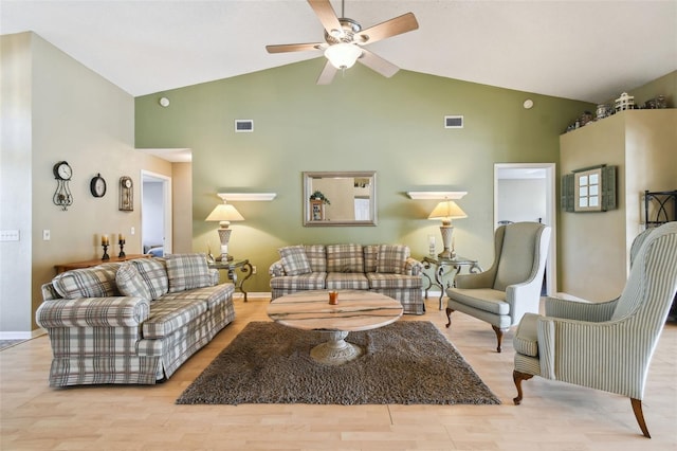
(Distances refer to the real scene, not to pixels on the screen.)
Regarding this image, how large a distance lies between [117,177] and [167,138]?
3.04 ft

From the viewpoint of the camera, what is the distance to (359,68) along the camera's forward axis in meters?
5.04

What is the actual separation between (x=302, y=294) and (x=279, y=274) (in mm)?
1146

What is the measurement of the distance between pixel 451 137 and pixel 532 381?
365 cm

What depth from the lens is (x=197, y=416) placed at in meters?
2.04

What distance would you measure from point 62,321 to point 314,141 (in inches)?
148

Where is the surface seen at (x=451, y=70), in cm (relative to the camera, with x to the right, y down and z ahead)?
(166, -228, 479)

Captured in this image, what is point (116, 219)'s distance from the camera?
4754mm

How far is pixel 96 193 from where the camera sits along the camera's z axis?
14.1 ft

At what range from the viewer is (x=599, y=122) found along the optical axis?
13.9ft

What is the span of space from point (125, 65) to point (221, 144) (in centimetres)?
152

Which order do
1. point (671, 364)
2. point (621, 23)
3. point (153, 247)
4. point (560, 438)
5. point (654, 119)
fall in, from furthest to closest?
point (153, 247) → point (654, 119) → point (621, 23) → point (671, 364) → point (560, 438)

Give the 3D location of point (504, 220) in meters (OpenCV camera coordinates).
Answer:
(4.47, -0.13, 8.79)

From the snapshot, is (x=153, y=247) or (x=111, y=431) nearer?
(x=111, y=431)

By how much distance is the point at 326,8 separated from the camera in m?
2.21

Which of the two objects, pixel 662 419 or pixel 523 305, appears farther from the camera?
pixel 523 305

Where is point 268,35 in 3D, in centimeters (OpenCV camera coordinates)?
(-87, -235, 403)

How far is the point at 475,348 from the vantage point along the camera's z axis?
122 inches

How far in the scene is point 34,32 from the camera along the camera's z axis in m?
3.46

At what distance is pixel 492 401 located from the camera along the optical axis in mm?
2172

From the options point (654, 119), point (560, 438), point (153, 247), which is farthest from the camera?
point (153, 247)

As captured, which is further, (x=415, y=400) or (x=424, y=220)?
(x=424, y=220)

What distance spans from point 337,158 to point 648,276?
3.92 m
